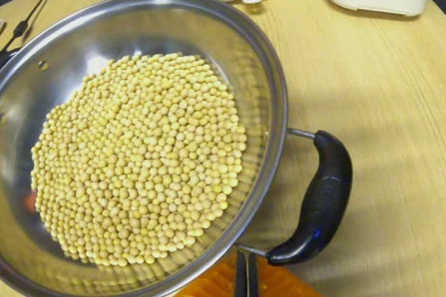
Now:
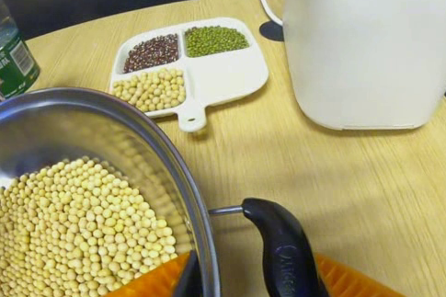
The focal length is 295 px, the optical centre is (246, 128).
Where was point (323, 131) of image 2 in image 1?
[344, 12]
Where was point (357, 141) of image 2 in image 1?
[369, 20]
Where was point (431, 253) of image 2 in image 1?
[426, 91]
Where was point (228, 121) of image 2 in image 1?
[276, 4]
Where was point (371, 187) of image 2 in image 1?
[380, 47]
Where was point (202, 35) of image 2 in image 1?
out of view
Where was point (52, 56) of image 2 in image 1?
out of view
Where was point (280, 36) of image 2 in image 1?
out of view
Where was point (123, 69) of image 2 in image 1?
out of view
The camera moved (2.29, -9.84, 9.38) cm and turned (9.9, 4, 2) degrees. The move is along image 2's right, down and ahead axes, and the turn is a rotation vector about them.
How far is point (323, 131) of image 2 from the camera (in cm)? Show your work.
In image 1: (344, 12)
Lens distortion: too large to triangulate
Estimated depth ≈ 23.1 cm
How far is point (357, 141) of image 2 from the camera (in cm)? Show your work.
In image 1: (369, 20)
Lens distortion: too large to triangulate
Estimated depth ≈ 22.3 cm
